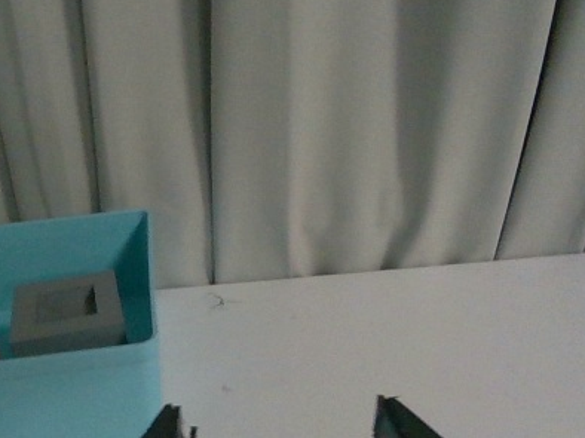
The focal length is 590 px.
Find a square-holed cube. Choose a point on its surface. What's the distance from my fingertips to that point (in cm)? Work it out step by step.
Where the fingertips would meet: pixel (253, 414), depth: about 10.0 cm
Square-holed cube: pixel (63, 315), depth: about 48.9 cm
Ahead = object depth - fingertip depth = 48.9 - 10.0 = 38.9 cm
Right of the fingertips: about -12.7 cm
Down from the fingertips: about 0.5 cm
Distance = sqrt(ahead^2 + right^2 + down^2) = sqrt(38.9^2 + (-12.7)^2 + 0.5^2) = 40.9 cm
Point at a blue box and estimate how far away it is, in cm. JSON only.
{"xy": [30, 407], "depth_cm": 43.3}
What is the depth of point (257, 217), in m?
0.62
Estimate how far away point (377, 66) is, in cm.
54.5
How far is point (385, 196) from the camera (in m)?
0.63
